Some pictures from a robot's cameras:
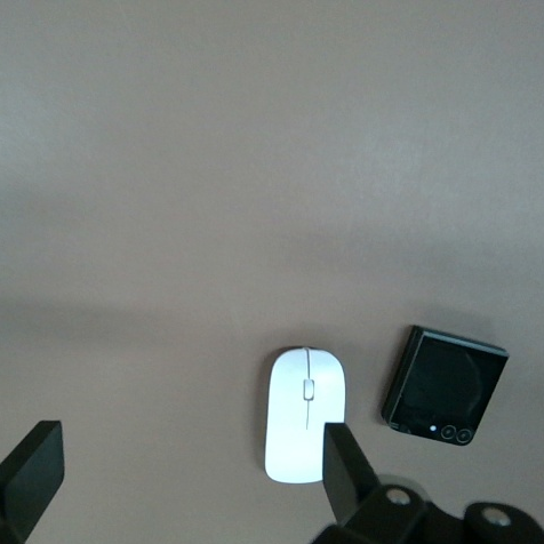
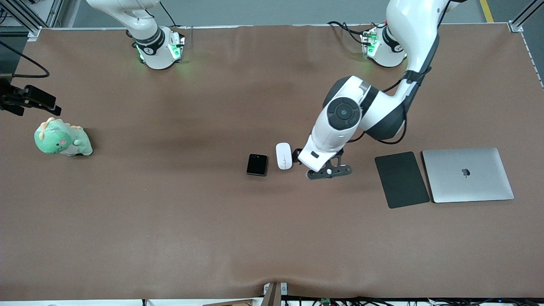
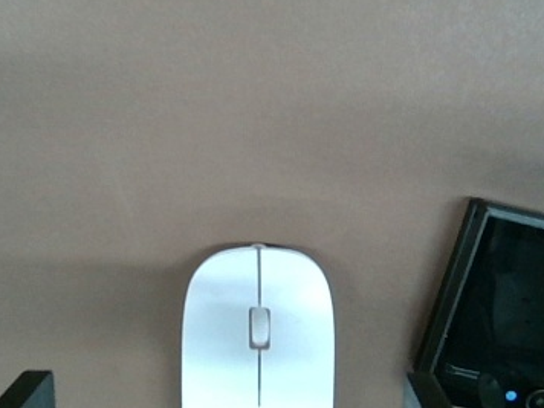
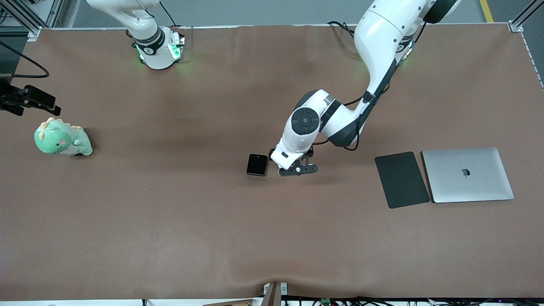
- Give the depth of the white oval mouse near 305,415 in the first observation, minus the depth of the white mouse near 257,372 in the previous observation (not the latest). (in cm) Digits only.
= 10.9
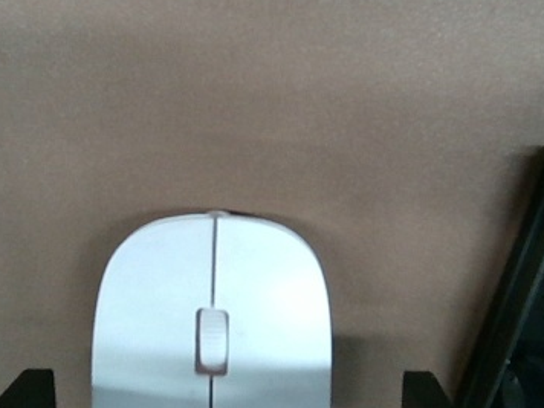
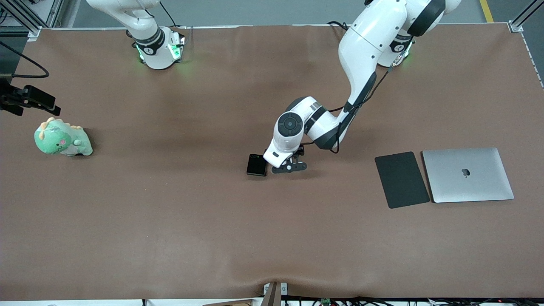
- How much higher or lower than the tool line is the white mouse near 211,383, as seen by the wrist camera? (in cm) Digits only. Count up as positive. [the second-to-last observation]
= 1.9
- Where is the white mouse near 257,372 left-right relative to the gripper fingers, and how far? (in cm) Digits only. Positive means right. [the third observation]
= 0.7
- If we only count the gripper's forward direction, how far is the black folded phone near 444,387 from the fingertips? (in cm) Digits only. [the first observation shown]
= 17.5
